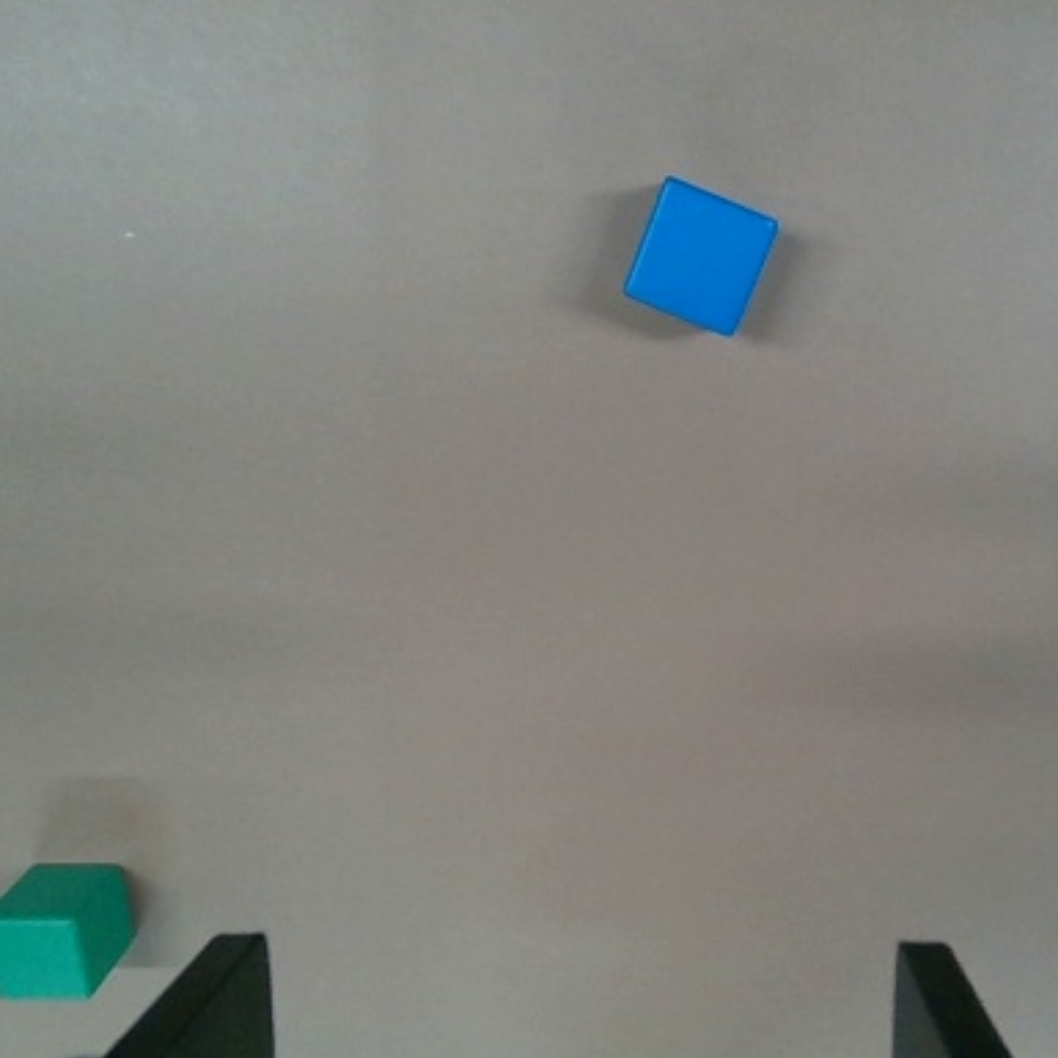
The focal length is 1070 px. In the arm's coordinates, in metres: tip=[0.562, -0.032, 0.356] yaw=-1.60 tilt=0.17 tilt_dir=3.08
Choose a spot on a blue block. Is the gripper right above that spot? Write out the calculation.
Blue block: pixel (702, 254)
Spot straight below the gripper: (635, 494)
Gap right in the image ~ 0.030 m
Gap up in the image ~ 0.110 m
Image right, in the arm's axes = (cos(yaw), sin(yaw)) = (cos(-1.60), sin(-1.60)) = (-0.029, -1.000)
Image up, in the arm's axes = (-sin(yaw), cos(yaw)) = (1.000, -0.029)
Move = gap right * image right + gap up * image up = 0.030 * (-0.029, -1.000) + 0.110 * (1.000, -0.029) = (0.109, -0.033) m
Goal = tip + move = (0.562, -0.032) + (0.109, -0.033) = (0.671, -0.065) m
Distance to move = sqrt(0.109**2 + (-0.033)**2) = 0.114 m
Lined up (within 0.02 m)? 0.114 >= 0.02, so no
